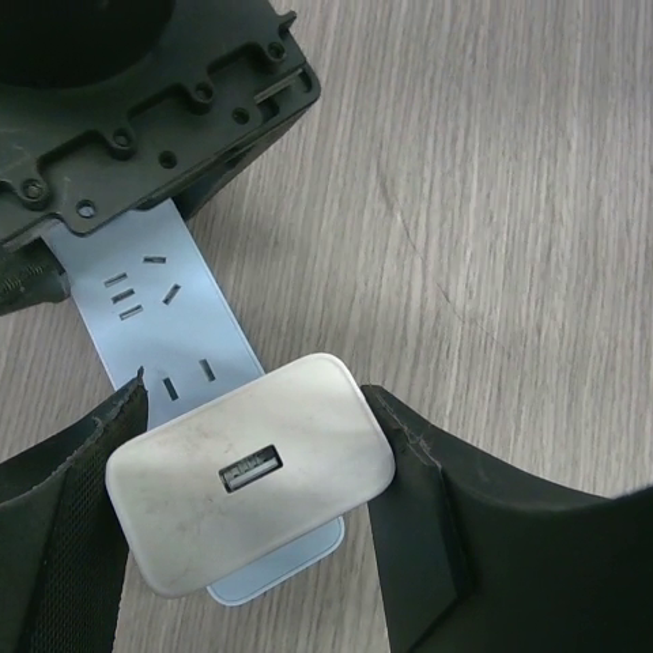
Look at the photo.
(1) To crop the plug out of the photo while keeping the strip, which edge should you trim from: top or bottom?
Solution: bottom
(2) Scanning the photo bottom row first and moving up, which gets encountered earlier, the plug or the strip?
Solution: the plug
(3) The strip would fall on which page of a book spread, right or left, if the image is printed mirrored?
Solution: right
